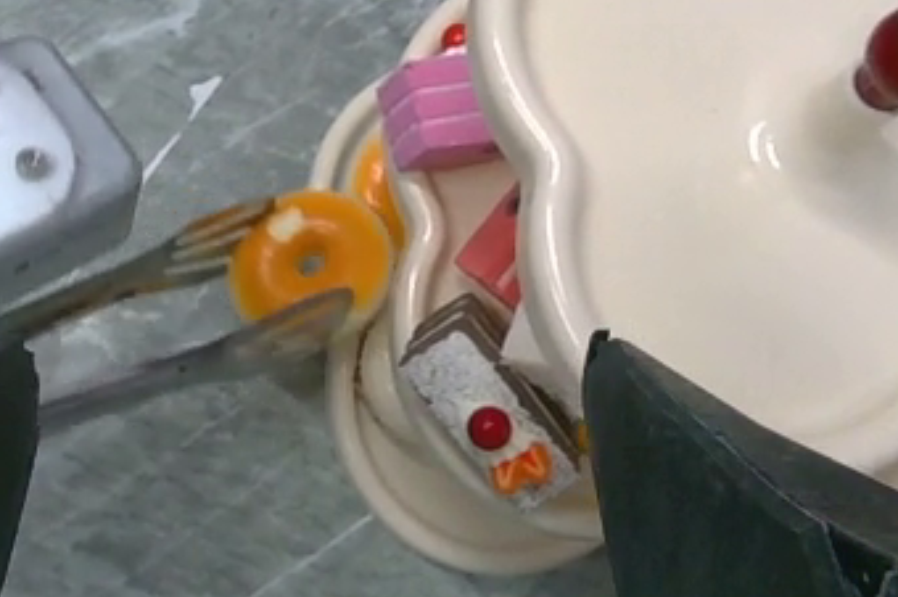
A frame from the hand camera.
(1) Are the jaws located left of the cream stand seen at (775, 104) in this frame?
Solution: Yes.
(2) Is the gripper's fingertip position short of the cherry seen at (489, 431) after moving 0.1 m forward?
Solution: No.
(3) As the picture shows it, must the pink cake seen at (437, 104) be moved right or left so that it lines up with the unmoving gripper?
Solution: left
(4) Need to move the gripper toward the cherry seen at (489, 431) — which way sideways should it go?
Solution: right
